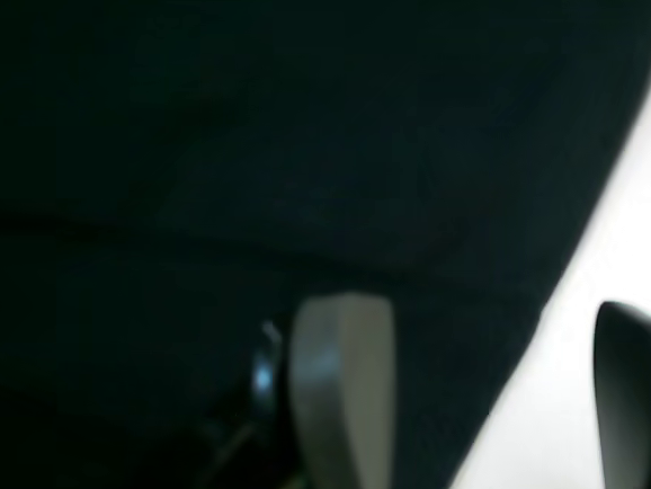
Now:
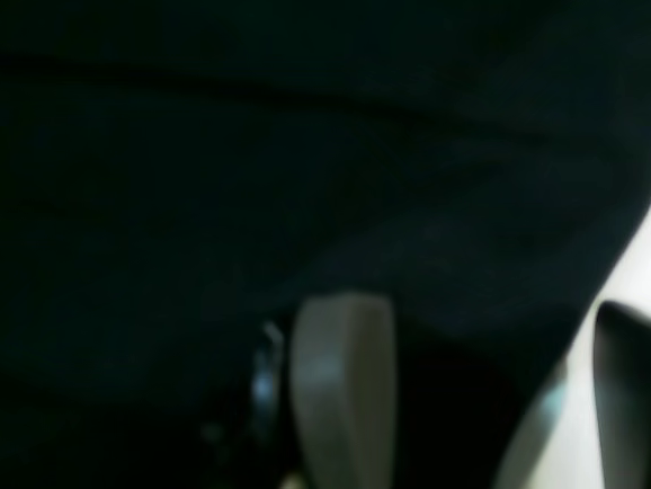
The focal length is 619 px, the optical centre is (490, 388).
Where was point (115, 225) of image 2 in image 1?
[211, 318]
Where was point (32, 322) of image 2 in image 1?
[149, 377]
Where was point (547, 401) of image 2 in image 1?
[477, 429]
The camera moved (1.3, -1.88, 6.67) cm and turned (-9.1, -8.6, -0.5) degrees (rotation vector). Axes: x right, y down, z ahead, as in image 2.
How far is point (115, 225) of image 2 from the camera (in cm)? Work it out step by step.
Same point in image 1: (211, 318)
Lens distortion: small
Corrected for the turn = (211, 318) rotated by (9.1, 8.6, 0.5) degrees = (311, 220)
Disparity in x = 311 - 115 = 196 px
Pixels from centre = 311 - 490 = -179 px
Depth = (focal length · move right - pixels from centre · move ahead) / disparity = (619 · 1.3 - (-179) · 6.67) / 196 = (804.7 - (-1193.93)) / 196 = 1998.63 / 196 = 10.2 cm
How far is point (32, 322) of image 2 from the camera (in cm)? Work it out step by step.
Same point in image 1: (149, 377)
Lens distortion: small
Corrected for the turn = (149, 377) rotated by (9.1, 8.6, 0.5) degrees = (258, 279)
Disparity in x = 258 - 32 = 226 px
Pixels from centre = 258 - 490 = -232 px
Depth = (focal length · move right - pixels from centre · move ahead) / disparity = (619 · 1.3 - (-232) · 6.67) / 226 = (804.7 - (-1547.44)) / 226 = 2352.14 / 226 = 10.4 cm
